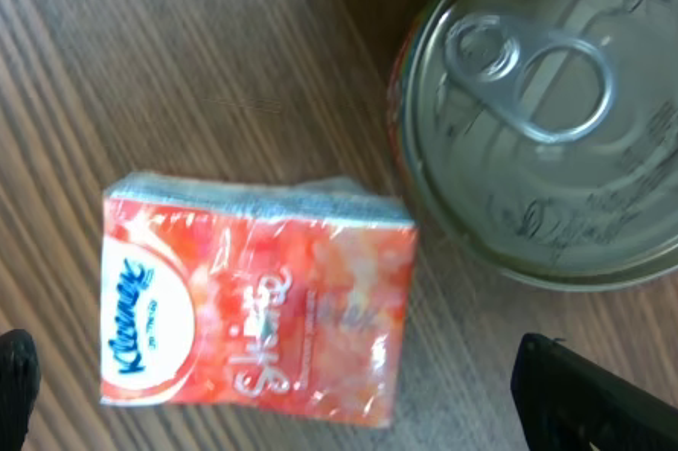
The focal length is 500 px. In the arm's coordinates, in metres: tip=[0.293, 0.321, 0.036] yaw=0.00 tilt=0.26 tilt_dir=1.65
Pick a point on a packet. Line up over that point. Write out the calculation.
Packet: pixel (255, 273)
Spot straight below the gripper: (279, 269)
Gap right in the picture ≈ -0.006 m
Gap up in the picture ≈ 0.009 m
Picture right, in the arm's axes = (cos(yaw), sin(yaw)) = (cos(0.00), sin(0.00)) = (1.000, 0.000)
Picture up, in the arm's axes = (-sin(yaw), cos(yaw)) = (0.000, 1.000)
Move = gap right × picture right + gap up × picture up = -0.006 × (1.000, 0.000) + 0.009 × (0.000, 1.000) = (-0.006, 0.009) m
Goal = tip + move = (0.293, 0.321) + (-0.006, 0.009) = (0.287, 0.330) m
Length of the move = √((-0.006)² + 0.009²) = 0.011 m
Lined up before the move (within 0.02 m)? 0.011 < 0.02, so yes
